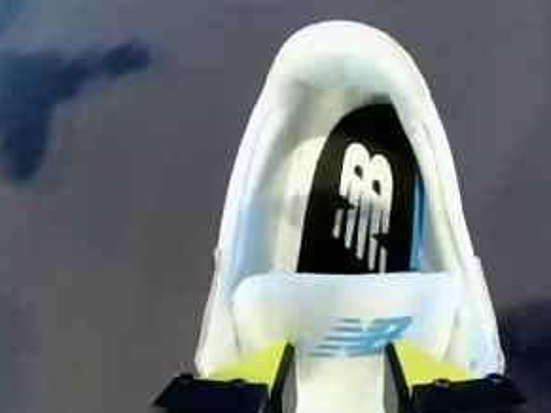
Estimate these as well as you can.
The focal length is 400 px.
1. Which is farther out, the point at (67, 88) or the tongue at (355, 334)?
point at (67, 88)
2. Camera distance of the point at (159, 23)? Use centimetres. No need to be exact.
28
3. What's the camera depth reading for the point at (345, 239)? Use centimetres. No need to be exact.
17
